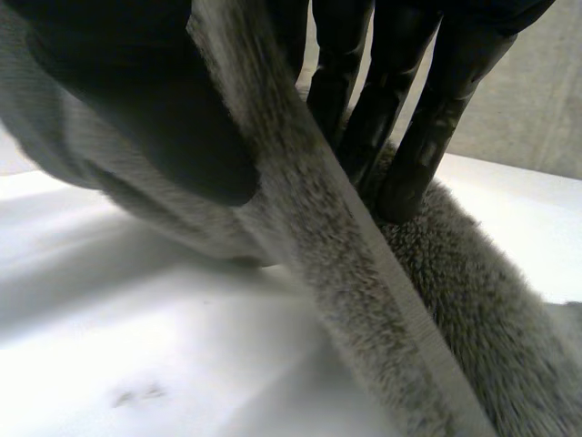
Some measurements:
<question>Farther one, point (573, 201) or point (485, 168)?</question>
<answer>point (485, 168)</answer>
